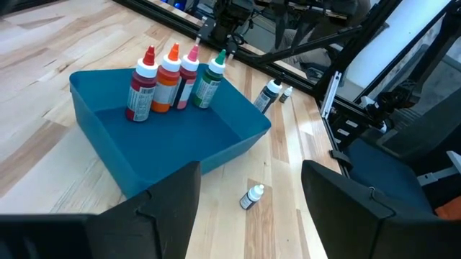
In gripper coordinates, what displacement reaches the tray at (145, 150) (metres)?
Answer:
0.137 to the left, 0.085 down, 0.212 forward
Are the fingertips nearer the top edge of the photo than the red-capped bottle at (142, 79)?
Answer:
no
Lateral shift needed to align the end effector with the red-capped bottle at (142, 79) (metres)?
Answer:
0.133 to the left
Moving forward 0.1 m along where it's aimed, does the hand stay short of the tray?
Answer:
yes
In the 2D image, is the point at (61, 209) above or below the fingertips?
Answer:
below
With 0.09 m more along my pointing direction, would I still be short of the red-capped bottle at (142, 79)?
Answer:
yes
